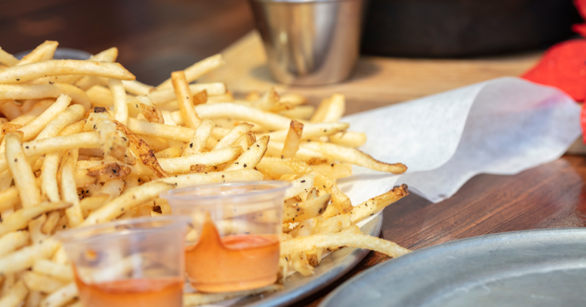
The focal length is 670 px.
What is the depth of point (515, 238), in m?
0.350
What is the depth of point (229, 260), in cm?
31.2
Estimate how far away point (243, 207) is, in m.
0.318
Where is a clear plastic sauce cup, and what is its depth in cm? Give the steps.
Pixel: (230, 232)
Endpoints: (228, 291), (232, 182)
Size in pixels = √((232 − 228)² + (291 − 182)²) = 109 px
True size ≈ 5.2 cm
Distance from the camera = focal length × true size / size in pixels = 670 × 5.2 / 109 = 32.0 cm
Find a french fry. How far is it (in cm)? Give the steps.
Pixel: (340, 242)
Endpoints: (281, 242), (410, 251)
Size in pixels = √((410 − 281)² + (251 − 242)²) = 129 px
True size ≈ 6.6 cm
Distance from the camera = focal length × true size / size in pixels = 670 × 6.6 / 129 = 34.3 cm
